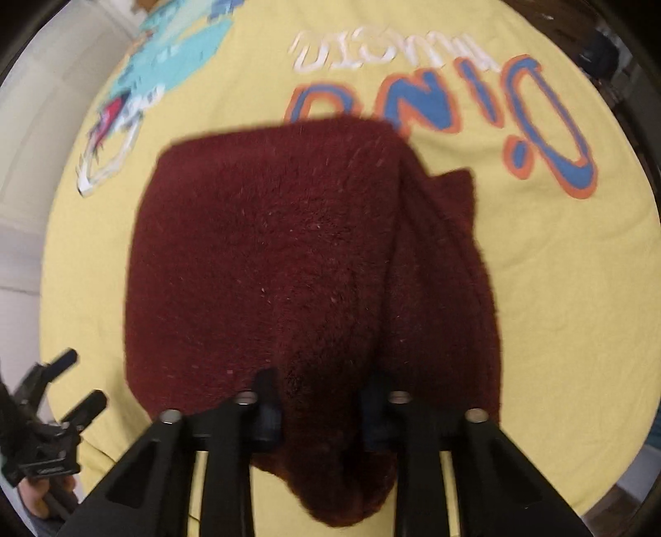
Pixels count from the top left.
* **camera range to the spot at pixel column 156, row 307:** 15.3 centimetres.
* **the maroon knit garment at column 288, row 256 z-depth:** 12.0 centimetres.
